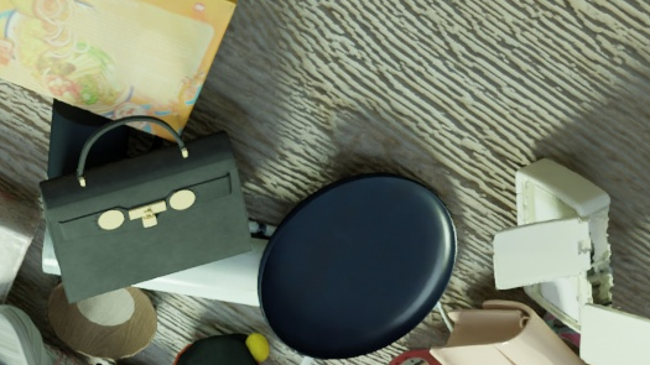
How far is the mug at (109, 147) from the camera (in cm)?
103.7
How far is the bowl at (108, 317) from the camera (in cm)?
117.9
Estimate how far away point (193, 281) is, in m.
1.071
